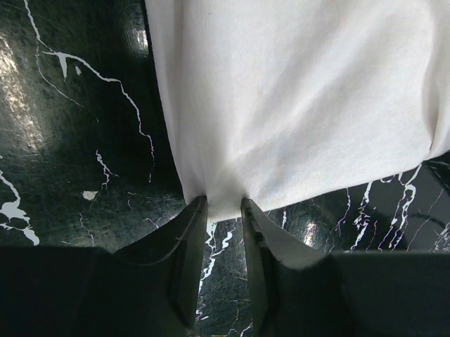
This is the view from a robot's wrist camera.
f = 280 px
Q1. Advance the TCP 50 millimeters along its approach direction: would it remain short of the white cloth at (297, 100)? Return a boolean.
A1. False

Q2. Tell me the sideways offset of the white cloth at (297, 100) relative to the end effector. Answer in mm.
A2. Right 35 millimeters.

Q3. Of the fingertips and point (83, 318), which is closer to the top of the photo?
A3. The fingertips.

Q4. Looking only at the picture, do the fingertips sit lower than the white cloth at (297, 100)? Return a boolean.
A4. True.

